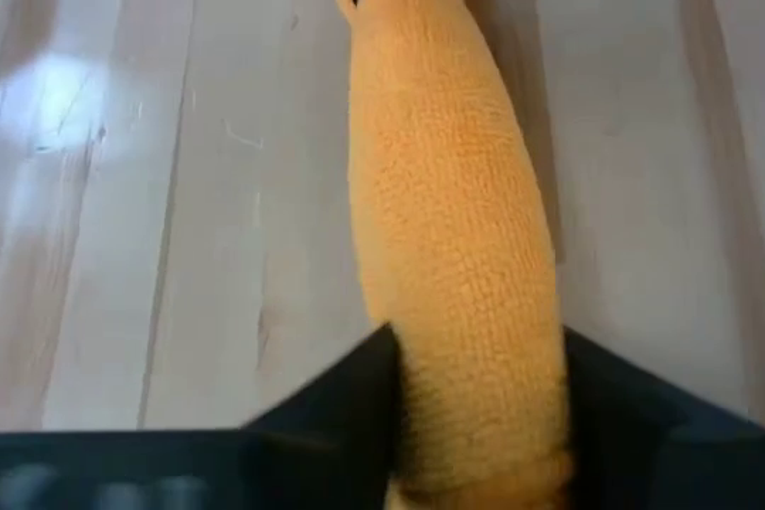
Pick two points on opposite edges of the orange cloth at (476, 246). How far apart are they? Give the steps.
Physical size ≈ 4.2 cm
Edges: (359, 259), (549, 239)
Size in the image = √((549 − 359)² + (259 − 239)²) = 191 px
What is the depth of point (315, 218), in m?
0.136
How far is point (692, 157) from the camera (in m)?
0.105
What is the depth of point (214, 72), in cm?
16.4
